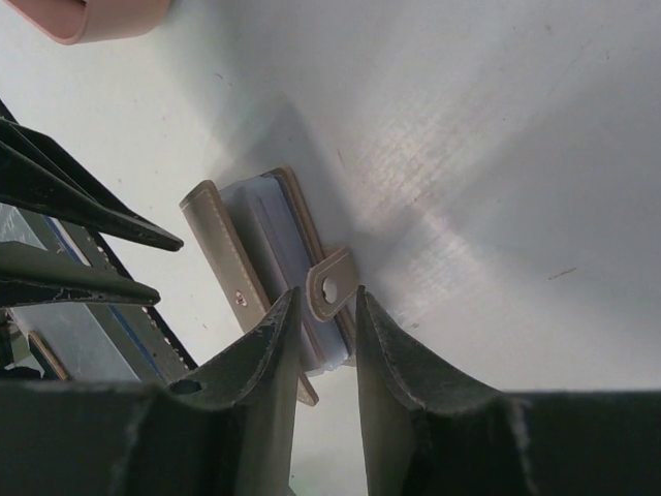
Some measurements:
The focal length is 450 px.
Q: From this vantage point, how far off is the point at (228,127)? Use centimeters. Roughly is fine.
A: 21 centimeters
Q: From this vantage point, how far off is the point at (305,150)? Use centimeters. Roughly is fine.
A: 19 centimeters
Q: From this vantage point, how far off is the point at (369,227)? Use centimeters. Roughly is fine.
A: 18 centimeters
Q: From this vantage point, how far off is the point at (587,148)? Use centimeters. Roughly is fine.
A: 12 centimeters
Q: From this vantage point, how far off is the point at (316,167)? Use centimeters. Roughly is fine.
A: 19 centimeters
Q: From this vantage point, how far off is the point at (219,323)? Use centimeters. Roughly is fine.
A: 31 centimeters
